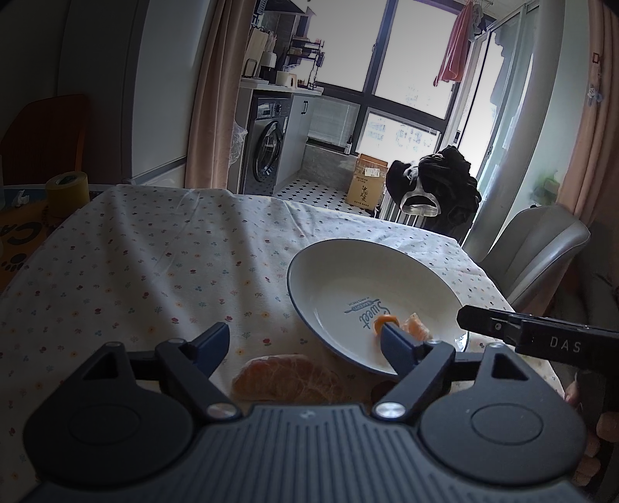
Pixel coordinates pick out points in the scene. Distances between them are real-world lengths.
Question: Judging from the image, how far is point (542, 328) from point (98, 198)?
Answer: 555 millimeters.

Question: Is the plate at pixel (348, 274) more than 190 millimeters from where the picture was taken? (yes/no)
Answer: Yes.

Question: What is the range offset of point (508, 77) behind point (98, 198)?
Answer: 668 millimeters.

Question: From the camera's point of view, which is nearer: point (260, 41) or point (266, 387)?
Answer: Point (266, 387).

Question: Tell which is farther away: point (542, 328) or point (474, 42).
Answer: Point (474, 42).

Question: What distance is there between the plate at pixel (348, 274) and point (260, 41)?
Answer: 1609 millimeters.

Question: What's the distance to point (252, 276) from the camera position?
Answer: 315 millimeters.

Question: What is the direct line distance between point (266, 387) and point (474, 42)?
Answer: 2487 millimeters.

